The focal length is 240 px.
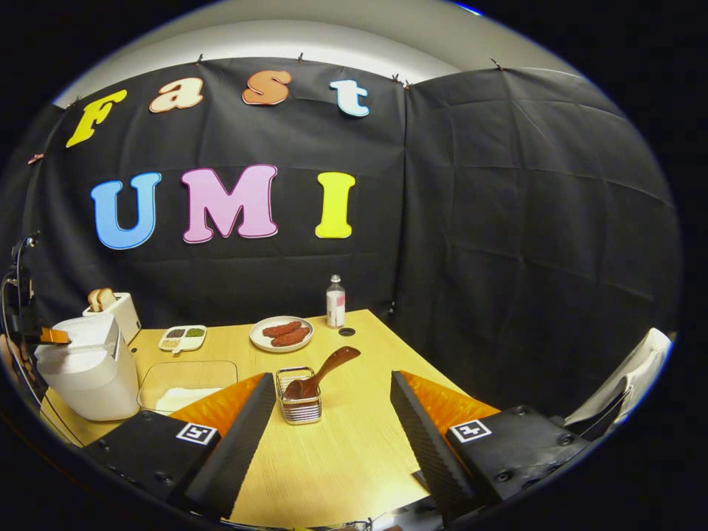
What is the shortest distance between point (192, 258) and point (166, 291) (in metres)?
0.185

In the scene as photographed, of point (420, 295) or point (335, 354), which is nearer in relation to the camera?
point (335, 354)

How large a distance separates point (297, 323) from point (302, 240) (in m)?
0.365

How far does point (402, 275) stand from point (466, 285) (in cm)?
33.7

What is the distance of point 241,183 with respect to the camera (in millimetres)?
734

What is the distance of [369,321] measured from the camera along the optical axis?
787 mm

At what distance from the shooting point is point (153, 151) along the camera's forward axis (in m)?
0.517

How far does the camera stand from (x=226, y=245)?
0.760 meters

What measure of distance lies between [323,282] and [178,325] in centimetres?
64.1

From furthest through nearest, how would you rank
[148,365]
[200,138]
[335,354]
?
[200,138], [148,365], [335,354]

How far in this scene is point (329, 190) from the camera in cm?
91.6

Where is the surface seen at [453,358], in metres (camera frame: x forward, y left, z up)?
(0.866, -0.426, -0.437)

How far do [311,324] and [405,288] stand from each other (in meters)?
0.549

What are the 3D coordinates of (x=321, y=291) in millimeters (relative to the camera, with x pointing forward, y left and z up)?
(983, 133, -124)

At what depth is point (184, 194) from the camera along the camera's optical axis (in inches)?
25.11

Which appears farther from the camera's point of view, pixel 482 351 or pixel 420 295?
pixel 420 295

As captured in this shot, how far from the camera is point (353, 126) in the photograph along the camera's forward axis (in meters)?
0.923

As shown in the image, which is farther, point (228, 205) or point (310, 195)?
point (310, 195)

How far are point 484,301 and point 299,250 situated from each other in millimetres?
743

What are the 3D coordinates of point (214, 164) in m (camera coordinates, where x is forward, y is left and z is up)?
(0.664, 0.485, 0.414)

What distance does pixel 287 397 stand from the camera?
1.082ft

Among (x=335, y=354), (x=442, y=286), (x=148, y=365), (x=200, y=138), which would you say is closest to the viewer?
(x=335, y=354)

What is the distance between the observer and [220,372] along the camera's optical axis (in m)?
0.466
